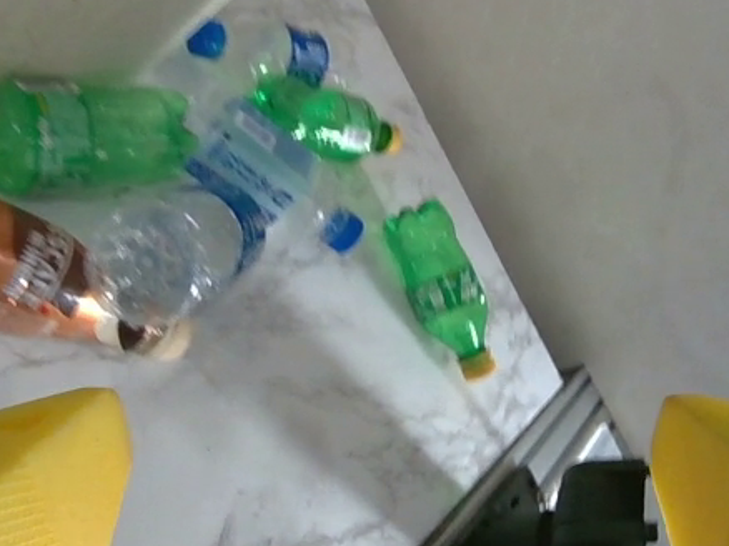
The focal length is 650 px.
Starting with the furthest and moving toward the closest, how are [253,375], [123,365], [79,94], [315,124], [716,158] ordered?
[716,158]
[315,124]
[253,375]
[123,365]
[79,94]

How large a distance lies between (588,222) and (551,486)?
28.9cm

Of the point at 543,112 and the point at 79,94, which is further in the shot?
the point at 543,112

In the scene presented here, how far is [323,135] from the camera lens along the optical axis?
1.707 ft

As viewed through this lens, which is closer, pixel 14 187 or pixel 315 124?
pixel 14 187

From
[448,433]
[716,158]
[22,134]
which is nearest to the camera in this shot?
[22,134]

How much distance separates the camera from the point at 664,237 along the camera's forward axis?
68.6cm

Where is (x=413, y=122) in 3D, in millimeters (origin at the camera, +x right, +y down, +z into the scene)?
(55, -170, 723)

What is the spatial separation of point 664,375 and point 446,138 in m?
0.37

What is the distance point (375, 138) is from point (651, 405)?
0.46m

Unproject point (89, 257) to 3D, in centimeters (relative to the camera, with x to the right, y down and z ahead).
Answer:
(-13.5, -0.8, 32.4)

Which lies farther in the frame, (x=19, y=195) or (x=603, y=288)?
(x=603, y=288)

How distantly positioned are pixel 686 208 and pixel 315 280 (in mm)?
410

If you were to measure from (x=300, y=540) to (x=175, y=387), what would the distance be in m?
0.12

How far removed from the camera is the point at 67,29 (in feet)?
1.08

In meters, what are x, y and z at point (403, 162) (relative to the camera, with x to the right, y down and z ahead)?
(0.041, -0.116, 0.675)

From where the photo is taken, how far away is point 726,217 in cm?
64.5

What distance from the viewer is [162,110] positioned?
394mm

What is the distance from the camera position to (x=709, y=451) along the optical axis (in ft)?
0.26

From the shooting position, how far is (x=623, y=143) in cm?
68.5

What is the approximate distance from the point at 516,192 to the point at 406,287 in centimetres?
25.5

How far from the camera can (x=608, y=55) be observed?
2.195 ft

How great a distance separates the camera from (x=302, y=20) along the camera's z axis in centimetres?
64.5
